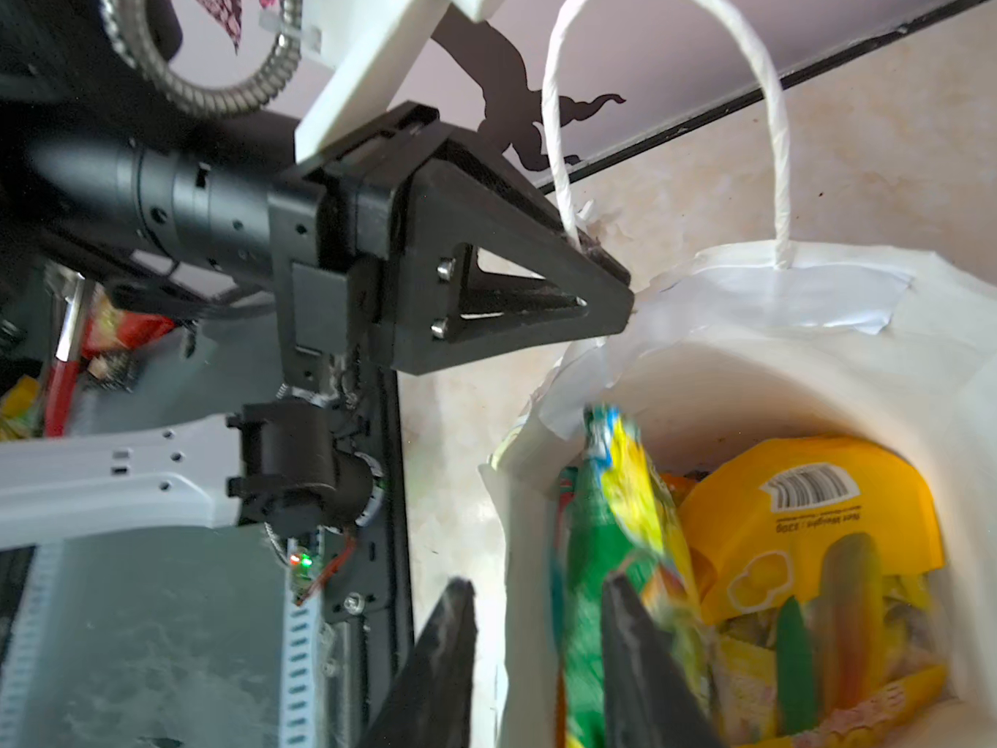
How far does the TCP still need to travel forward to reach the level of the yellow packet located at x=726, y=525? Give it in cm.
11.5 centimeters.
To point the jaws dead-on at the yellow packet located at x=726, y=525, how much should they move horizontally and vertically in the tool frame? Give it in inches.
3.6 inches right, then 4.1 inches down.
